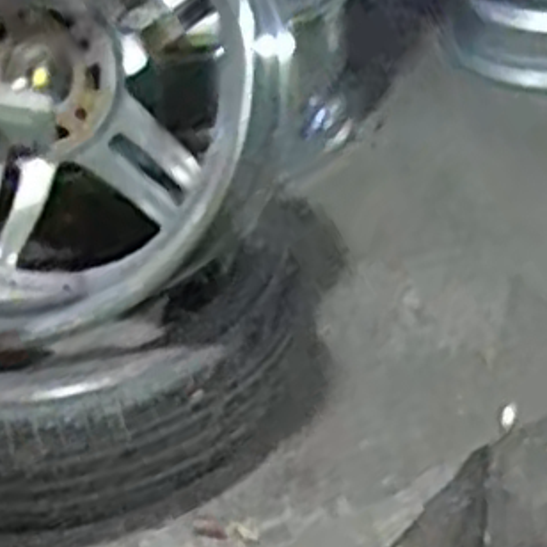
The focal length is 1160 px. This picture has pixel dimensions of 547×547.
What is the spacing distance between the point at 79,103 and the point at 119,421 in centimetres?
32.5

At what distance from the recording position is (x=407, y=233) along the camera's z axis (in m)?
1.480

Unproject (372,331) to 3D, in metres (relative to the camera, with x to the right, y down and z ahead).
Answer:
(0.117, 0.068, 1.361)

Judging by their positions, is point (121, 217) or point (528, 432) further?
point (121, 217)

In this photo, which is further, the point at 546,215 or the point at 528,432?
the point at 546,215

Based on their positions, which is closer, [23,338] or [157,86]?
[23,338]

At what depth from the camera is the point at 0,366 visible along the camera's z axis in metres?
1.143

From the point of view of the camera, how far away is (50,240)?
134.2 centimetres

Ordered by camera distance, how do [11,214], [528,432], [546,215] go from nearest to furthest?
[528,432] < [11,214] < [546,215]

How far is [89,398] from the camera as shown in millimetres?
1024

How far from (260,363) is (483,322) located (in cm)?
35.6

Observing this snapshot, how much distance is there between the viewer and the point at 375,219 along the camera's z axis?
4.940ft

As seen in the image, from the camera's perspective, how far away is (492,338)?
1300mm

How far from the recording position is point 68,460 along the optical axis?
1.023m

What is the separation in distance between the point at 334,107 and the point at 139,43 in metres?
0.568

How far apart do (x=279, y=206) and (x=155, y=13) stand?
0.336 metres

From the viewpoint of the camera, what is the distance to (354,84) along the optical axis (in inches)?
69.29

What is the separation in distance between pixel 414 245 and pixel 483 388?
28.5 centimetres

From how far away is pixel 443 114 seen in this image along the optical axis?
1.697 metres

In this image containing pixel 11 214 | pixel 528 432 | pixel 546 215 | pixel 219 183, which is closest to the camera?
pixel 219 183

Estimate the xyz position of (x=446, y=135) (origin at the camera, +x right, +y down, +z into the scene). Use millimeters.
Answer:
(244, -193, 1631)

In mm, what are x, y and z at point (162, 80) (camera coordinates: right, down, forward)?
(-129, -224, 1373)

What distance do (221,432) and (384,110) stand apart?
2.616ft
